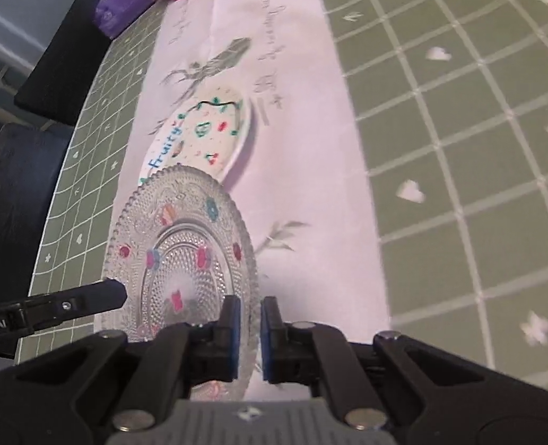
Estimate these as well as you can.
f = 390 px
Kindly provide the distance between the point at (524, 340) and the point at (292, 316). In cm, please. Number only. Answer: 13.3
What depth would a depth sensor at the camera report for the point at (472, 290)? In cm, please. Number only. Answer: 17.5
Of the point at (292, 316) and the point at (59, 315), which has the smaller depth? Answer: point at (59, 315)
what depth is the point at (403, 89) at
In cm, please. Number only. Answer: 24.9
Is the point at (403, 144) nearer the camera than the point at (507, 353) is? Answer yes or no. Answer: No
